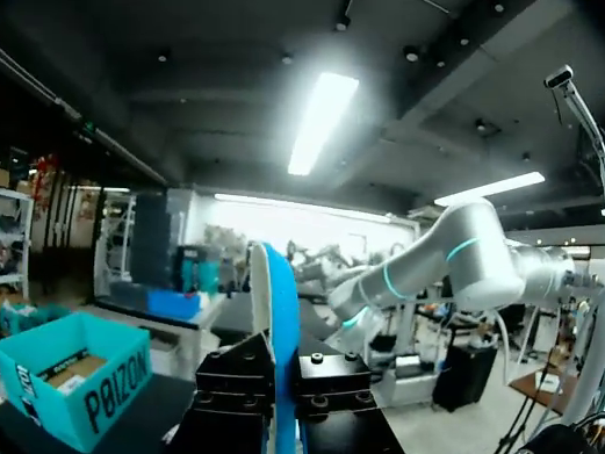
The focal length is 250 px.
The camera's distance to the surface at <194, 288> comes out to 1.8 m.
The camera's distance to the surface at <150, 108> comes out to 3.0 m.
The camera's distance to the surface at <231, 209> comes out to 5.5 m.
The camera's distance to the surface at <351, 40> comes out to 1.8 m.
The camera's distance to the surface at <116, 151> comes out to 3.2 m.
